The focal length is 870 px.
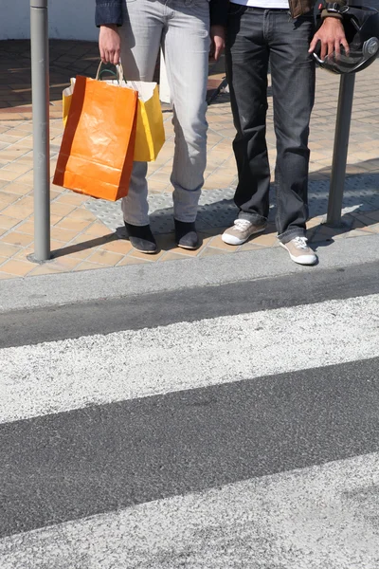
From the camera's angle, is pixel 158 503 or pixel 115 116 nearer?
pixel 158 503

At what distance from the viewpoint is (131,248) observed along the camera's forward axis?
14.1 feet

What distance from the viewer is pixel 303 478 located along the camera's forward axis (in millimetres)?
2574

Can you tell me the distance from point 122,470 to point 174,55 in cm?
207

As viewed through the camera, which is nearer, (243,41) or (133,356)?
(133,356)

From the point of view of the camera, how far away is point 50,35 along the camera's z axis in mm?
9508

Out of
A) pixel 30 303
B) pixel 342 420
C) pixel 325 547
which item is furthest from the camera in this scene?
pixel 30 303

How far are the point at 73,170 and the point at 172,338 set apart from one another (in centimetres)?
95

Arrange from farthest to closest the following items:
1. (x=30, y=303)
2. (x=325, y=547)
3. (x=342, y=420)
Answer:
1. (x=30, y=303)
2. (x=342, y=420)
3. (x=325, y=547)

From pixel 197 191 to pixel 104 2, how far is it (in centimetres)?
101

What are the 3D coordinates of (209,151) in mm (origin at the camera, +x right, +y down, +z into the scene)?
(140, -914, 5984)

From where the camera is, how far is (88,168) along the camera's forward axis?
151 inches

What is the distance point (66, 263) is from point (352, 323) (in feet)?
4.45

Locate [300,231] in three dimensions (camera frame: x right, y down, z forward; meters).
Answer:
(0.55, -0.26, 4.34)

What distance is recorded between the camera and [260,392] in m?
3.06

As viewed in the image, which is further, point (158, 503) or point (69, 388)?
point (69, 388)

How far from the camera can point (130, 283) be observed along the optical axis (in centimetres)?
392

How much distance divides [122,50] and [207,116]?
3.04 metres

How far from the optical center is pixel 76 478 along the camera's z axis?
2.53 metres

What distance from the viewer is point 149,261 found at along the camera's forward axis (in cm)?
416

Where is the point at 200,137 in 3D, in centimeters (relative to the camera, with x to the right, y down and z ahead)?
(5, -69, 411)

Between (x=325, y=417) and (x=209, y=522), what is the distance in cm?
72

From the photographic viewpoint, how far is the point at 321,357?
3338mm
